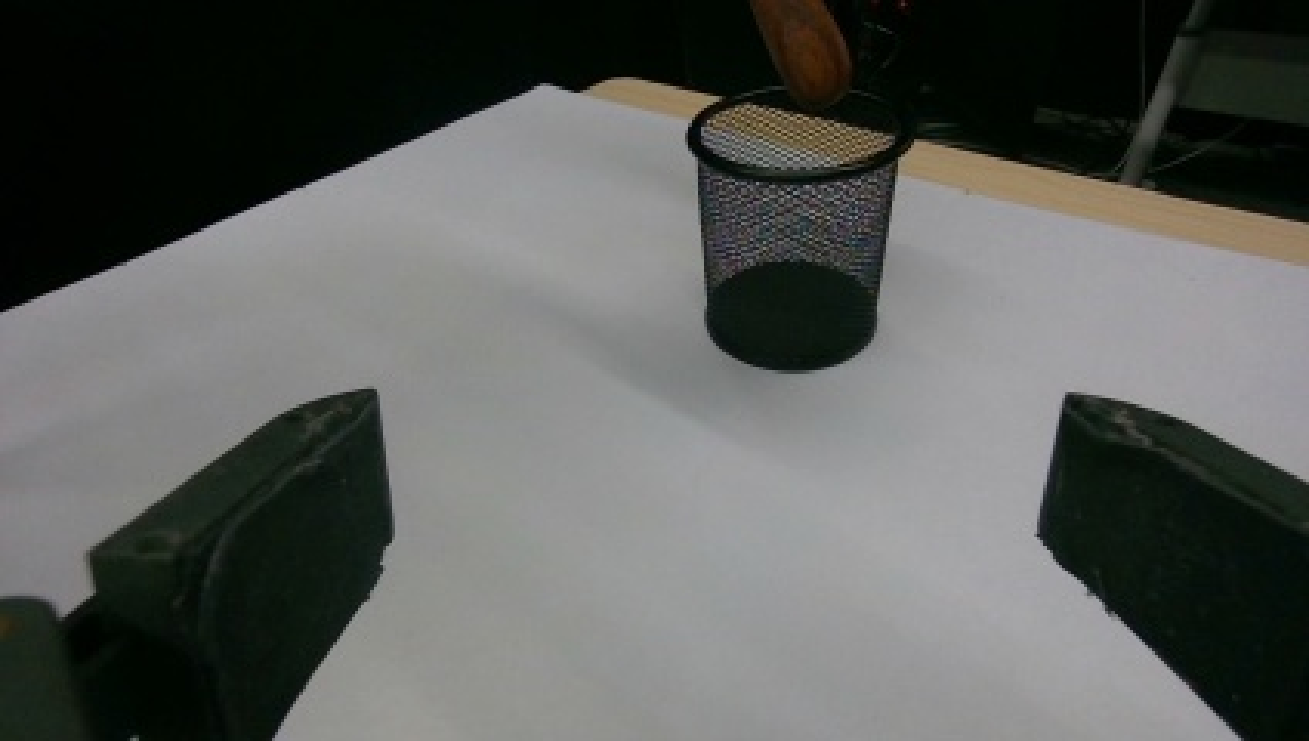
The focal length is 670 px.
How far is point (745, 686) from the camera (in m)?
0.200
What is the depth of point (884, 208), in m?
0.268
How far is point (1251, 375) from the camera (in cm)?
27.5
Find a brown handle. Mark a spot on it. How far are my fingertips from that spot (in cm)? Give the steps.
Where the fingertips would meet: at (706, 409), depth ≈ 11.2 cm
Brown handle: at (816, 57), depth ≈ 25.0 cm
Forward = object depth - fingertip depth = 25.0 - 11.2 = 13.8 cm
Right of the fingertips ≈ 5.2 cm
Down from the fingertips ≈ -12.3 cm
Straight-line distance = √(forward² + right² + down²) = √(13.8² + 5.2² + (-12.3)²) = 19.2 cm
